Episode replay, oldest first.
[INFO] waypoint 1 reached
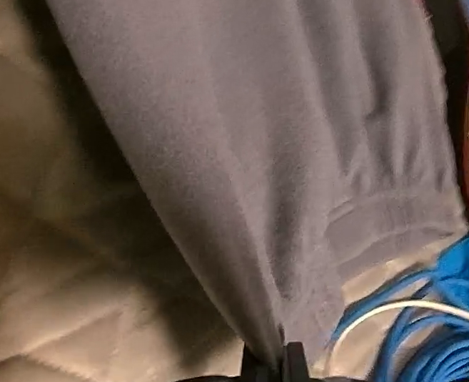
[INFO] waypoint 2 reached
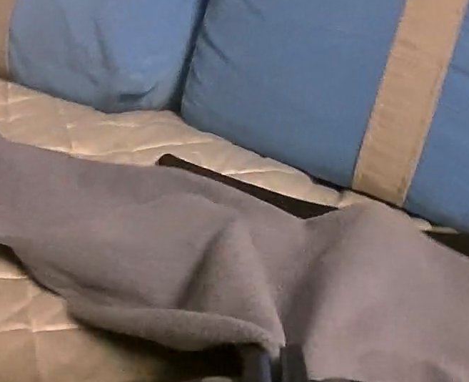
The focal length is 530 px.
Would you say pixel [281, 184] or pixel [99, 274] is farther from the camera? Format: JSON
{"result": "pixel [281, 184]"}
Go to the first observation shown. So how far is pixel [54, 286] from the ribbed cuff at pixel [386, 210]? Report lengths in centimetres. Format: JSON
{"result_cm": 21.4}
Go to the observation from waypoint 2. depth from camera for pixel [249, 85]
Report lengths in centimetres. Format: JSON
{"result_cm": 41.8}
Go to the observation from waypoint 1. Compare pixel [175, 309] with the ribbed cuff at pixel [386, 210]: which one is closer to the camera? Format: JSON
{"result": "pixel [175, 309]"}
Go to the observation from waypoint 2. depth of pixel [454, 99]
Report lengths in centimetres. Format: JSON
{"result_cm": 35.6}
